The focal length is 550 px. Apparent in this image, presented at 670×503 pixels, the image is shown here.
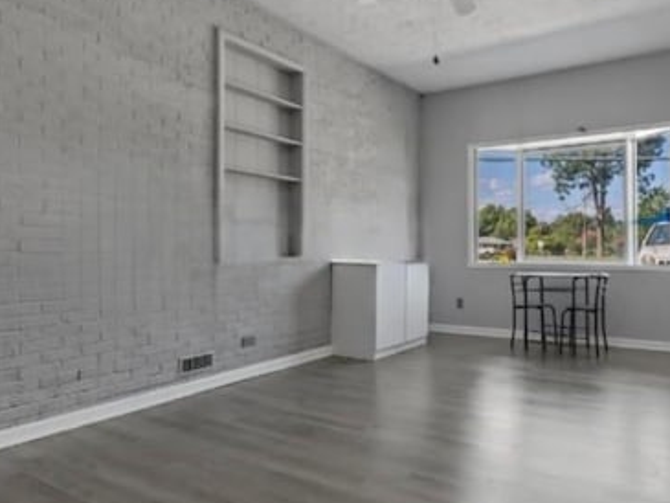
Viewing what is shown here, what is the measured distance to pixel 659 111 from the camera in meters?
5.09

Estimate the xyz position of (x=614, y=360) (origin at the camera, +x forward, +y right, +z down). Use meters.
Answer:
(4.65, 2.51, 0.98)

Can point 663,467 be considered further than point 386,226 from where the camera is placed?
No

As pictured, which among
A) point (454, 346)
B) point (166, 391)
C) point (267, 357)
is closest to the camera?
point (166, 391)

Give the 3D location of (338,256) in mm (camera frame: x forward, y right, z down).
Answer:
(5475, 64, 43)

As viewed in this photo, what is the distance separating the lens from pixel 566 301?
5.72 m

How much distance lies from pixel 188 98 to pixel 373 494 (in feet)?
9.76

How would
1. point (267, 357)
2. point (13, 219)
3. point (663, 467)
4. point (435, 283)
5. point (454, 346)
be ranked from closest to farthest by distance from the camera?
point (663, 467) → point (13, 219) → point (267, 357) → point (454, 346) → point (435, 283)

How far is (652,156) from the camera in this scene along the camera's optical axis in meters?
5.28

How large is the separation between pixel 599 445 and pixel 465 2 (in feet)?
9.14

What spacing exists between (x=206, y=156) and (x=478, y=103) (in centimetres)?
365

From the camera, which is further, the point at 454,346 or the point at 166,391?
the point at 454,346

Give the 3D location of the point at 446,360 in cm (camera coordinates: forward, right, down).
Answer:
(490, 104, 99)

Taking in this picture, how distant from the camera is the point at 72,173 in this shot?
11.1ft

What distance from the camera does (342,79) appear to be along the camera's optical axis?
18.2ft

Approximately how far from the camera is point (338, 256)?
548 cm

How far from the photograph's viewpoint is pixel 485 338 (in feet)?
19.7

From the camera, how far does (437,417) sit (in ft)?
10.7

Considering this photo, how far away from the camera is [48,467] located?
9.12 ft

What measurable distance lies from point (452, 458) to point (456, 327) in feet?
13.0

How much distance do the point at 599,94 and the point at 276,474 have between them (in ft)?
16.5

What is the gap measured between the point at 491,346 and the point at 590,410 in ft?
7.46

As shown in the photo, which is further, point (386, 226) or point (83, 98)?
point (386, 226)
